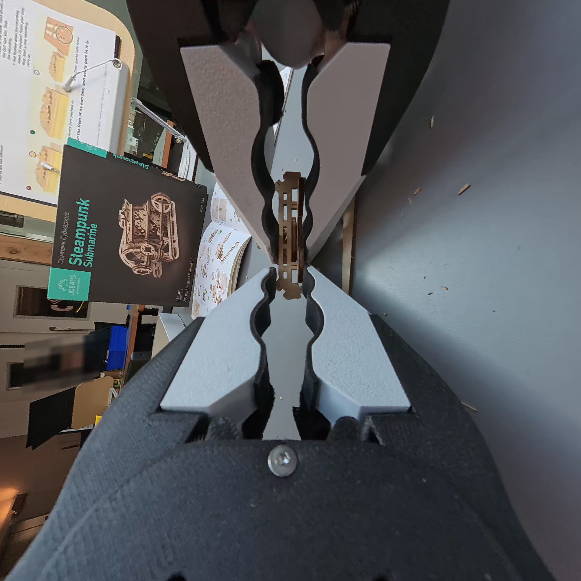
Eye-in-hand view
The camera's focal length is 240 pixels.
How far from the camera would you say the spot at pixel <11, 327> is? 343.9 cm
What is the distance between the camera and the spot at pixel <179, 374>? 7.3 cm
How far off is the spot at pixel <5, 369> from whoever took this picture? 348.8 cm
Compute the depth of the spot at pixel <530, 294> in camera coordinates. 7.6 cm
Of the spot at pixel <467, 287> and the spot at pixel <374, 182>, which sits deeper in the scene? the spot at pixel <374, 182>
